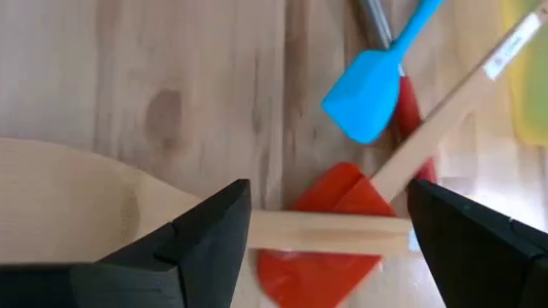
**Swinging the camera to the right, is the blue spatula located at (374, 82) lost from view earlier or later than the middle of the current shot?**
later

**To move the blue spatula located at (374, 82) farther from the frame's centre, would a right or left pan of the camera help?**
left

